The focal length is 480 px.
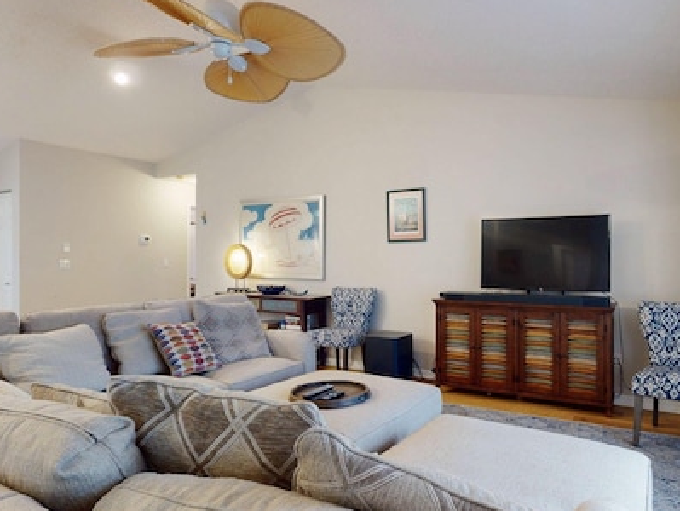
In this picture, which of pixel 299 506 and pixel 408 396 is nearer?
pixel 299 506

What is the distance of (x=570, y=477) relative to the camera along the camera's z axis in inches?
56.5

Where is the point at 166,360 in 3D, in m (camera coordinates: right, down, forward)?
(-1.02, 0.64, 3.12)

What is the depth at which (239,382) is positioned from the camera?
9.66ft

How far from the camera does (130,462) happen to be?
1.06 m

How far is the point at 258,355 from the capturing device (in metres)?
3.51

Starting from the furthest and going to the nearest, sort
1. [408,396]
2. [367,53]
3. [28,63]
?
[28,63] > [367,53] > [408,396]

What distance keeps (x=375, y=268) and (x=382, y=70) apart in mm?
1905

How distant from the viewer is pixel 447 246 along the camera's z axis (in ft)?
14.6

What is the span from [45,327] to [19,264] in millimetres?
3114

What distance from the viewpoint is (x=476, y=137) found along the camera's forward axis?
14.0 feet

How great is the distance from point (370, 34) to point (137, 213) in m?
4.50

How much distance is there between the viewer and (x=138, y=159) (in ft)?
21.9

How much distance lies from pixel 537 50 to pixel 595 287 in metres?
1.78

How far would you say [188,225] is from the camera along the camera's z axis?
291 inches

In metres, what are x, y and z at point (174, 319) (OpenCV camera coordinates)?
(-1.05, 0.42, 3.38)

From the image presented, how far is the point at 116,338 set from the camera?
122 inches

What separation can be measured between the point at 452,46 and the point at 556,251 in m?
1.75

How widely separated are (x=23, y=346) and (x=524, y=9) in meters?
3.10

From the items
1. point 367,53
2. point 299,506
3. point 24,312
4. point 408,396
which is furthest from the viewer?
point 24,312

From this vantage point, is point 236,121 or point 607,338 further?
point 236,121

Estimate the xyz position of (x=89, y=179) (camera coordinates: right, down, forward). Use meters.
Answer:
(-2.87, -0.89, 6.20)

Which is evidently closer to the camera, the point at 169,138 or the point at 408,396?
the point at 408,396
